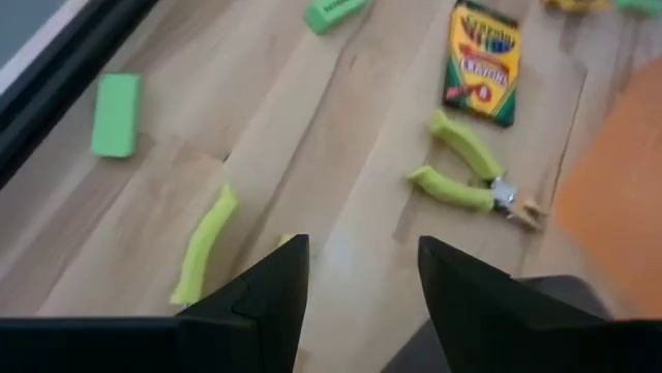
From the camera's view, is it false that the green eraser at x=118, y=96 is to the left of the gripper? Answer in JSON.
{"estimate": "no"}
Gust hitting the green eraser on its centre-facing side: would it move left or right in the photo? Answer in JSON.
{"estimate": "left"}
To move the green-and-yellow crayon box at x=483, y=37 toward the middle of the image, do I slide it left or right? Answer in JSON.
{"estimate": "left"}
